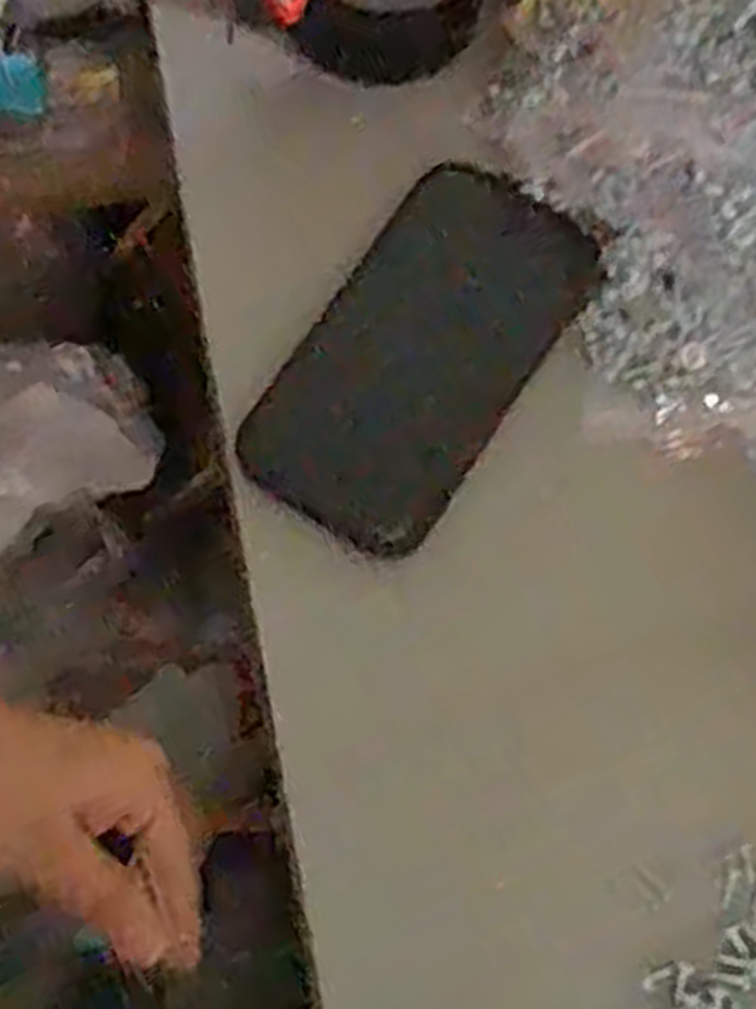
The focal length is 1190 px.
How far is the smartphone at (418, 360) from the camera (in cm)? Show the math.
Edges: (530, 194), (308, 517)
Actual size across the view: about 15.3 cm
Apparent size = sqrt((530 - 308)^2 + (517 - 194)^2) = 392 px
Distance = focal length * actual size / apparent size = 1190 * 15.3 / 392 = 46.4 cm
